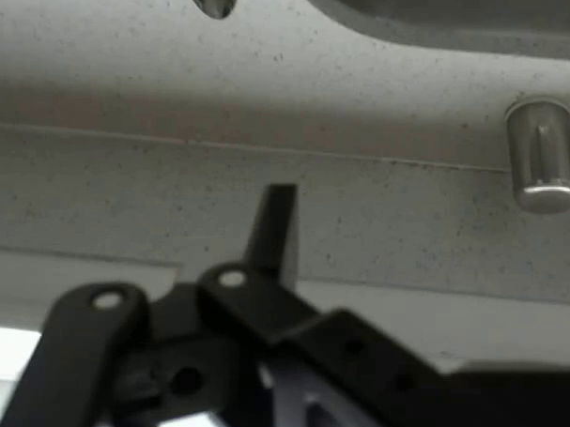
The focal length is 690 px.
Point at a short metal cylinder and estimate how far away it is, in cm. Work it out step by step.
Pixel: (544, 160)
Opposite edges: (536, 98), (549, 213)
Size in pixels = √((549 − 536)² + (213 − 98)²) = 116 px
True size ≈ 7.7 cm
Depth = focal length × true size ÷ size in pixels = 690 × 7.7 ÷ 116 = 45.8 cm
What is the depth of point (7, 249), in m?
0.489
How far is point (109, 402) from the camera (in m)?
0.088
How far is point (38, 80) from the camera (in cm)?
49.7
